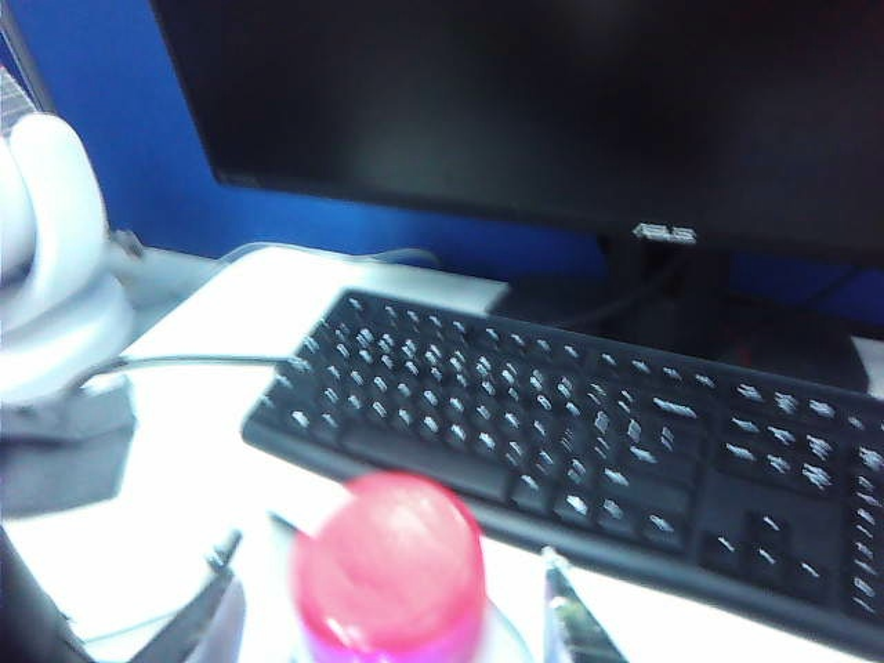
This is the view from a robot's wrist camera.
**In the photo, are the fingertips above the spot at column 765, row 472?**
No

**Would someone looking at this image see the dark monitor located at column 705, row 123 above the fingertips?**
Yes

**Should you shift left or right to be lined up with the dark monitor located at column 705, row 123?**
Right

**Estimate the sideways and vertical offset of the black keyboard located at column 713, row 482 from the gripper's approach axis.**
14.9 cm right; 17.1 cm down

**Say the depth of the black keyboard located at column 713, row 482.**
34.6 cm

